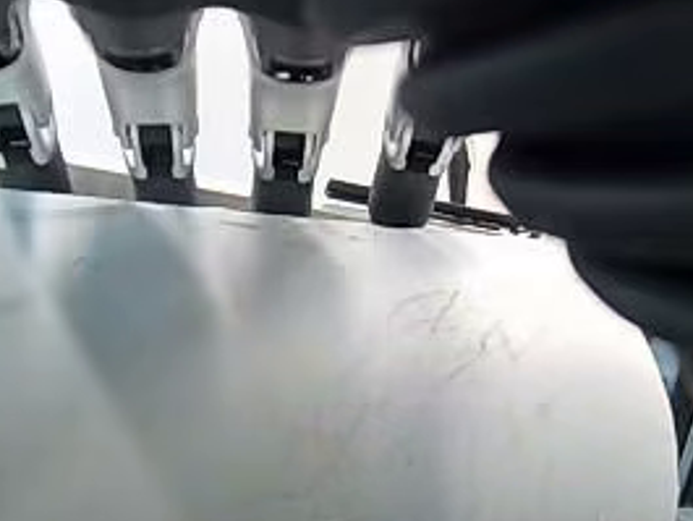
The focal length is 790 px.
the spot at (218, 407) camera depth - 9.2 cm
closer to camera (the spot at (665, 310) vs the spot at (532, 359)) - The spot at (665, 310)
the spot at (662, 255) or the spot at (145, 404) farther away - The spot at (145, 404)
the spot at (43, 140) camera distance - 12.0 cm
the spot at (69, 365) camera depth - 8.8 cm
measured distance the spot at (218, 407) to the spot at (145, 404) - 0.8 cm
